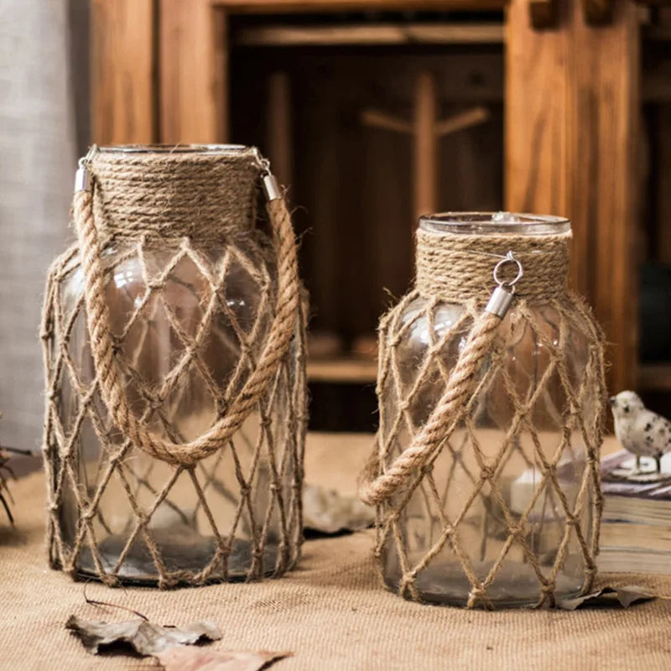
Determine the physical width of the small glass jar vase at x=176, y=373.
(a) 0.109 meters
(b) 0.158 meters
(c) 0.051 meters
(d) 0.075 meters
(b) 0.158 meters

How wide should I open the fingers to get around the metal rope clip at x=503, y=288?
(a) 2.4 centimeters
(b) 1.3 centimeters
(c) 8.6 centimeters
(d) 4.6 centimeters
(b) 1.3 centimeters

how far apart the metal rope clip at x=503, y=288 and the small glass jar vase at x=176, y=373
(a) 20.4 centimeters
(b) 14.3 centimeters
(a) 20.4 centimeters

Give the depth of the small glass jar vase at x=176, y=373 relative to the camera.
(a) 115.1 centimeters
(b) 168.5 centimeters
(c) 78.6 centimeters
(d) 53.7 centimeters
(a) 115.1 centimeters

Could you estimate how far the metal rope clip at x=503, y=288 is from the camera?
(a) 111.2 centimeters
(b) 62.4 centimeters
(a) 111.2 centimeters

